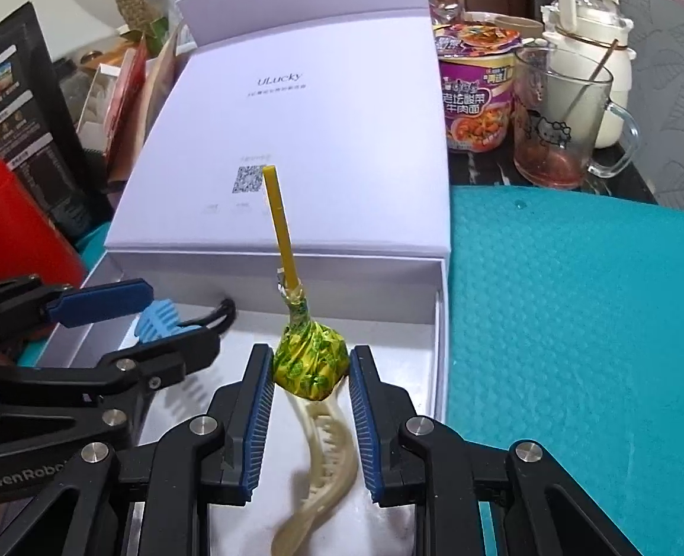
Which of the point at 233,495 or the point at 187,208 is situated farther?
the point at 187,208

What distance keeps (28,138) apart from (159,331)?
0.858 ft

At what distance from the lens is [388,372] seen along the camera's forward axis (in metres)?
0.190

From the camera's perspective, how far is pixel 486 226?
236 mm

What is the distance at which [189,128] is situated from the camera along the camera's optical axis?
23.4 cm

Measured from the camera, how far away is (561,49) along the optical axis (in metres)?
0.239

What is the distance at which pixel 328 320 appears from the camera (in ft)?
0.713

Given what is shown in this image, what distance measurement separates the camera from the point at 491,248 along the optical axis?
22.5 cm

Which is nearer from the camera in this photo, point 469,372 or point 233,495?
point 233,495

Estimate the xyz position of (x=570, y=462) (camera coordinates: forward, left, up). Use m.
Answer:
(0.138, -0.115, -0.092)

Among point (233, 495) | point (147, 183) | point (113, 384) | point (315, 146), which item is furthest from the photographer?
point (147, 183)

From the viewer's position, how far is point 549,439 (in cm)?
14.9

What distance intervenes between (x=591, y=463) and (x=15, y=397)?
0.793 ft

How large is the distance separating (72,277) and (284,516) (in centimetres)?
26.6

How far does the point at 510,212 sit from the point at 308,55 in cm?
18.6

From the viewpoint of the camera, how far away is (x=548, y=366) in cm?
17.3

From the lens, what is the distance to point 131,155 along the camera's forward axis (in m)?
0.268

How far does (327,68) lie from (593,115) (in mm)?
209

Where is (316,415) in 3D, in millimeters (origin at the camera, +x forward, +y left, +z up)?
(162, 11, -64)

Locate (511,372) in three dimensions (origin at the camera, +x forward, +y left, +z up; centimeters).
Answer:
(17.6, -9.2, -5.1)

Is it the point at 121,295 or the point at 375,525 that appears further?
the point at 121,295

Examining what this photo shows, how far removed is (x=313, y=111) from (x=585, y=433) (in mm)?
242

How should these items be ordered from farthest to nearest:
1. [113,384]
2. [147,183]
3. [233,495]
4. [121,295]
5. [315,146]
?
[147,183]
[315,146]
[121,295]
[113,384]
[233,495]
